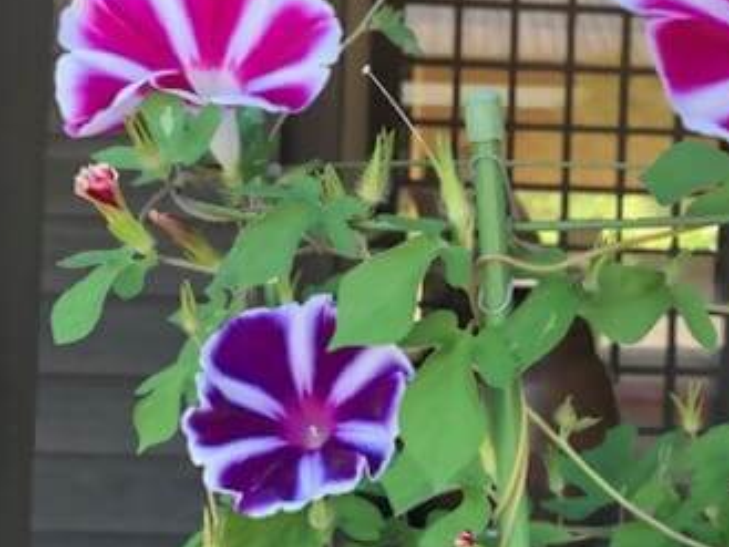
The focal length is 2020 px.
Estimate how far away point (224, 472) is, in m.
0.571
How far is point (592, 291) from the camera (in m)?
0.563
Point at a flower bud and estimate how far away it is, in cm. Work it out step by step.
Position in the image: (114, 207)
Opposite edges: (83, 167), (149, 255)
Apparent span = sqrt((149 - 83)^2 + (255 - 167)^2) = 110 px
Actual span: about 3.1 cm
Distance = focal length * actual span / apparent span = 2020 * 3.1 / 110 = 56.9 cm
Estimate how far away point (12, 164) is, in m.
0.595
